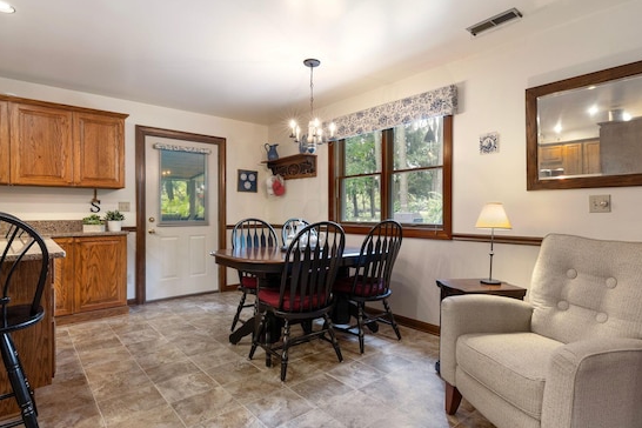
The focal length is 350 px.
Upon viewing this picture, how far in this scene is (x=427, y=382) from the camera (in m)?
2.21

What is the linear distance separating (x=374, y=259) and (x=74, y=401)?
2.08m

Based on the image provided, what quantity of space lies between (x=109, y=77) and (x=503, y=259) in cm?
387

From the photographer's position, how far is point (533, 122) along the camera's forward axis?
2.49m

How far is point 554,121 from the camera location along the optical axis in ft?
7.83

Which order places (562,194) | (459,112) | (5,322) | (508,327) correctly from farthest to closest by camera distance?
(459,112) > (562,194) > (508,327) > (5,322)

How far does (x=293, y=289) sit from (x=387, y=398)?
0.84m

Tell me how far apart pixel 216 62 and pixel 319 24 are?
43.9 inches

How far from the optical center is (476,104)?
2.86 meters

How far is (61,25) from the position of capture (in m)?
2.48

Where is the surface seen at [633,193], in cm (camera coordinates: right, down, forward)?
(190, -13, 206)

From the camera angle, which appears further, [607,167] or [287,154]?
[287,154]

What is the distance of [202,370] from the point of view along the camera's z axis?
2.44 m

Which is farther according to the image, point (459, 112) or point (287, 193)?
point (287, 193)

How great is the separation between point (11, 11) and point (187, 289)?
10.7 ft

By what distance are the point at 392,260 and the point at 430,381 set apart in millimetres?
953

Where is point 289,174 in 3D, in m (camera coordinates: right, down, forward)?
(-0.42, -0.54, 4.88)

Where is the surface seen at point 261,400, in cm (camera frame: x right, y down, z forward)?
(-33, 106, 205)

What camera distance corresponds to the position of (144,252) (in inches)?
169

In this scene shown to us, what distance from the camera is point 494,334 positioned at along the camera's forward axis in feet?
5.88

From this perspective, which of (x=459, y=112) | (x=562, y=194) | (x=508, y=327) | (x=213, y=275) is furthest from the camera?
(x=213, y=275)

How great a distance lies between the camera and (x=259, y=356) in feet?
8.74
